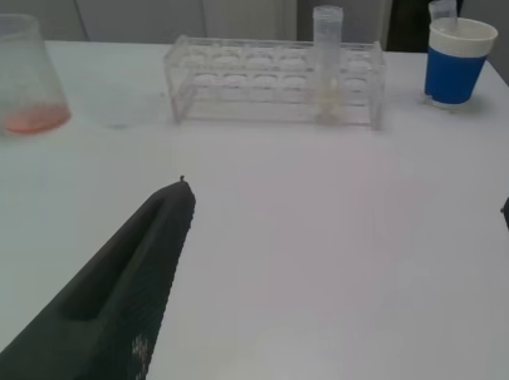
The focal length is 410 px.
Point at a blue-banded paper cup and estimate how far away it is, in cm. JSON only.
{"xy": [461, 44], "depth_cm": 45.5}
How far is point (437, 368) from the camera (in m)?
0.261
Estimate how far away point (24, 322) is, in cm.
27.6
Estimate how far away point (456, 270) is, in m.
0.320
